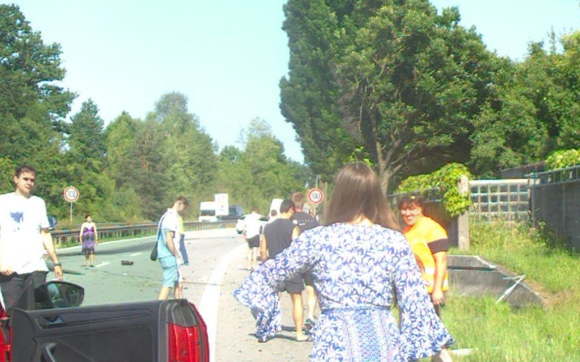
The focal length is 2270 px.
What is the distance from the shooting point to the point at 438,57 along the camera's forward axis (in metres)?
54.6

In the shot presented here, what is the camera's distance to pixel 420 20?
55246 millimetres

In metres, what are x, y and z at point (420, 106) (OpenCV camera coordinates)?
(3.23, -1.85, 56.54)

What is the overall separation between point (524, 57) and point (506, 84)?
0.93 meters

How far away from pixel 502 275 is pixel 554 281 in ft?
5.97

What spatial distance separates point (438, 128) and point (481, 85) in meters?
8.17

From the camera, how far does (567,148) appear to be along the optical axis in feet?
172

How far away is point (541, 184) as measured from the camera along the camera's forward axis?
47.7 meters

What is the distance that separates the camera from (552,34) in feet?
189

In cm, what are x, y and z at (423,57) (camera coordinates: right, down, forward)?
(330, -302, 5610)

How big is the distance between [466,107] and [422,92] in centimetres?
122

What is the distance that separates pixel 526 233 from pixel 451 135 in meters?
11.8

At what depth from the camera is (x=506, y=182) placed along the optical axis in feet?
157

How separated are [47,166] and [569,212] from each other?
25698 millimetres

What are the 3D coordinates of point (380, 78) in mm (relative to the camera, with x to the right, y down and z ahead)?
(2237, -2510, 56123)

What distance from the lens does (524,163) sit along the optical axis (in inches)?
2149

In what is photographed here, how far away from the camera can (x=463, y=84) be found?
54.7 m

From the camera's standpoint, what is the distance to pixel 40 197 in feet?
70.1
